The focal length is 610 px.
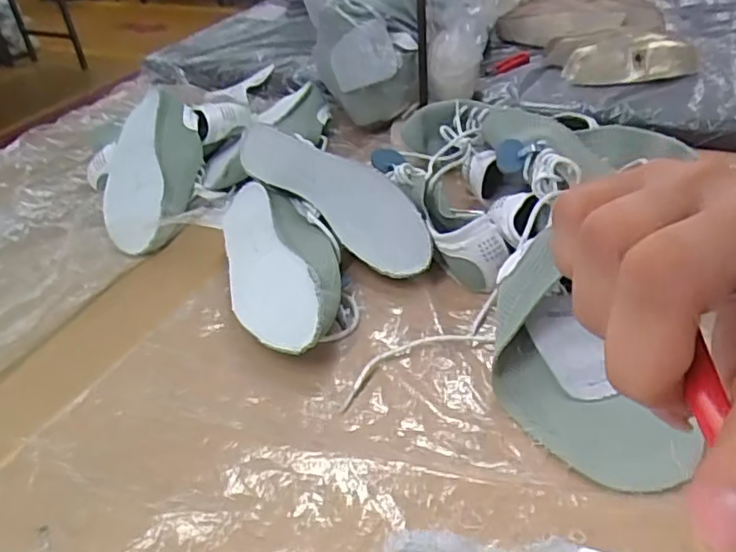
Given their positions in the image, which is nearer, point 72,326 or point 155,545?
point 155,545

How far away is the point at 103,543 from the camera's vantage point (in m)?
0.398

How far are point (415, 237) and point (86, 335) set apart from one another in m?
0.322

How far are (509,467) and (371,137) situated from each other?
0.525 meters

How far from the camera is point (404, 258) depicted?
0.568 metres

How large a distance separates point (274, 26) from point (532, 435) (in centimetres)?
108.2

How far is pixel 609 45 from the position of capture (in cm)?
82.8

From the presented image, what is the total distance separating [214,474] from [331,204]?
0.929 feet

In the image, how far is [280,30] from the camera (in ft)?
4.066

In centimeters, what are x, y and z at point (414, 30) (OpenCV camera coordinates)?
(5.9, -31.1, 78.1)

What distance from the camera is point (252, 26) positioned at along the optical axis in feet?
4.169

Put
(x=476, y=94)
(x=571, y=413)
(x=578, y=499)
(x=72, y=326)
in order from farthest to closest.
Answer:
(x=476, y=94) > (x=72, y=326) > (x=571, y=413) > (x=578, y=499)

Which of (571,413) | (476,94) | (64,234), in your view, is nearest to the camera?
(571,413)

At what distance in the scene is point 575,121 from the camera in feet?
2.173

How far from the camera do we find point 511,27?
1.002 metres

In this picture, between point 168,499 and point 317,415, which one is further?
point 317,415

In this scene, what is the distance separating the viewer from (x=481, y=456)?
16.76 inches

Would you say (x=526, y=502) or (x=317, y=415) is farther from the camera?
(x=317, y=415)

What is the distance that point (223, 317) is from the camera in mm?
569

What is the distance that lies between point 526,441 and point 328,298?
0.190 meters

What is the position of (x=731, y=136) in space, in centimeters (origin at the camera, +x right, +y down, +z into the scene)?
(42.6, -16.3, 72.0)

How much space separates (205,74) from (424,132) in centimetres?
50.7

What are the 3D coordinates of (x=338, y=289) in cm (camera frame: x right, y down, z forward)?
(-2.5, 1.2, 52.2)
